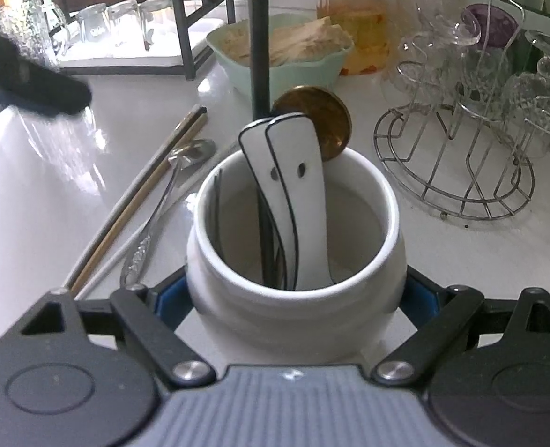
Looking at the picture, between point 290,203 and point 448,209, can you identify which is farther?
point 448,209

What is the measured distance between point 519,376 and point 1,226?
39.7 cm

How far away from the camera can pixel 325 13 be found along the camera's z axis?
1.191 feet

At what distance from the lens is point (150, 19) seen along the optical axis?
40.6 centimetres

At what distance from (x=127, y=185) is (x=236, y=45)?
19.8 centimetres

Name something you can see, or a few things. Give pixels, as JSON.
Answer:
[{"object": "white jar", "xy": [296, 323]}]

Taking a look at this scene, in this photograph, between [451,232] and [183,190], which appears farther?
[183,190]

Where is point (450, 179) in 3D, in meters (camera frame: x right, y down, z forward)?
(0.159, -0.038, 0.284)

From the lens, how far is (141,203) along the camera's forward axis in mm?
287

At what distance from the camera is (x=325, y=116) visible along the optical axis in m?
0.104

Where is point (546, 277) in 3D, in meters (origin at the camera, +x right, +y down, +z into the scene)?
(0.218, 0.051, 0.216)

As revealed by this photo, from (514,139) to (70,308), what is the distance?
1.229 feet

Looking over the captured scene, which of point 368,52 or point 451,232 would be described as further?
point 368,52

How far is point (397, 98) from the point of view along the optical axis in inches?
14.42

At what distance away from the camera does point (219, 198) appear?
0.112 metres

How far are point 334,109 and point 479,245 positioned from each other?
0.208 meters

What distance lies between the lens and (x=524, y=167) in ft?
0.936

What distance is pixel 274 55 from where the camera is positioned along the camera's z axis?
31.5 centimetres
